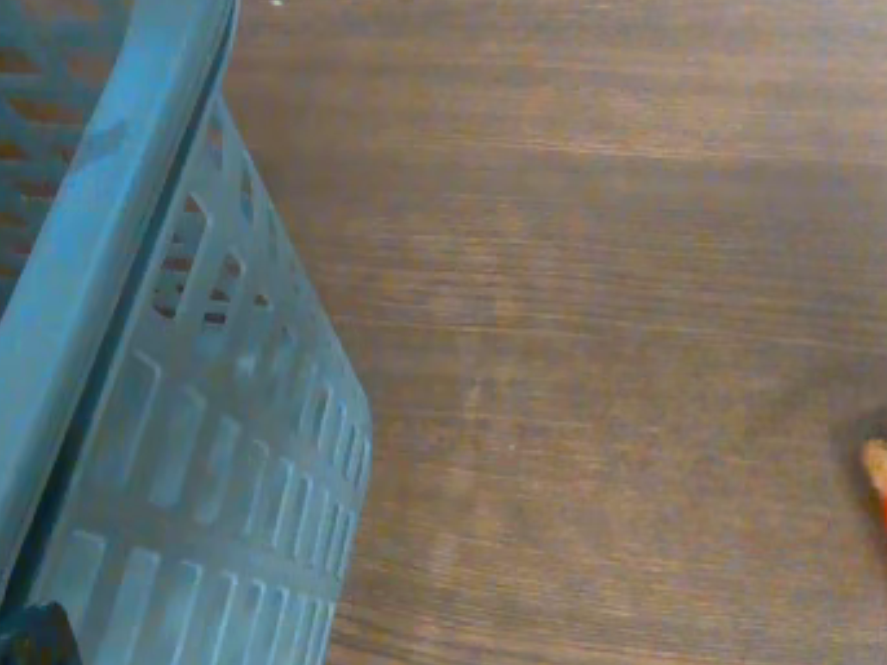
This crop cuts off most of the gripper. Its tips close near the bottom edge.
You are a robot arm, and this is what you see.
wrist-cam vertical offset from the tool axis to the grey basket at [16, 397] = 1.3 centimeters up
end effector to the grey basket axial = 3.3 centimeters
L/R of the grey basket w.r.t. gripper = left
